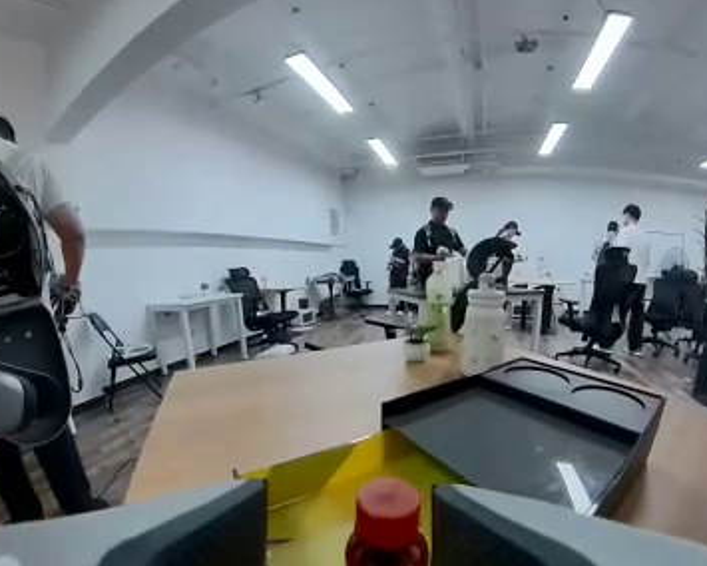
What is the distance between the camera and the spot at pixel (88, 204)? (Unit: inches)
84.4 in.
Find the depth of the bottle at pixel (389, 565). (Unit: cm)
10.0 cm.
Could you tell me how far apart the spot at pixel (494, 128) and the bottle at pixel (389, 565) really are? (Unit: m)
6.382 m.
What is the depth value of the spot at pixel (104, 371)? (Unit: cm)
217.4 cm.
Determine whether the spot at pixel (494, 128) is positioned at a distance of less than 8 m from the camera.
Yes.
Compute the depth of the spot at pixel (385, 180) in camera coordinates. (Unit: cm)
616.9 cm.
